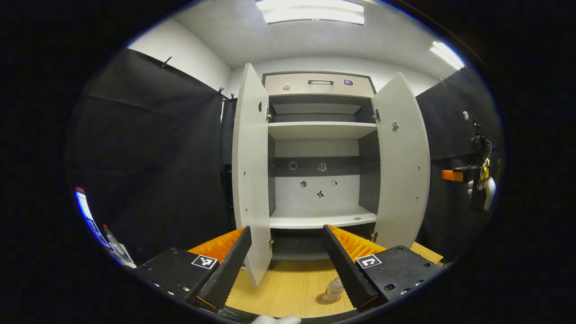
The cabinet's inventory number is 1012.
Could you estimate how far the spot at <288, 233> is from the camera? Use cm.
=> about 78.3cm
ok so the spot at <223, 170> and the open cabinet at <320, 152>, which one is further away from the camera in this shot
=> the spot at <223, 170>
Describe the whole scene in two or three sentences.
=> A tall, pale cabinet stands on a light wooden surface with both doors swung open, showing mostly empty shelves below a closed drawer. Dark curtains or panels hang on either side, and bright lights are on the ceiling. Two black gripper fingers with orange inner parts reach in from the bottom, and a small clear object sits on the wooden surface near the right one.
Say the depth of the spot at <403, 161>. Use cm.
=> about 35.3cm
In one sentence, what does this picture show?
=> A fisheye view shows a black and orange two-fingered gripper in front of a pale cabinet with its two doors open.
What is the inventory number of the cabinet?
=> 1012
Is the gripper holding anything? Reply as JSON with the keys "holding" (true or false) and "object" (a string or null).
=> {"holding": false, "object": null}
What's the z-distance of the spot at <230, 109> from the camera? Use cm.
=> about 110.3cm
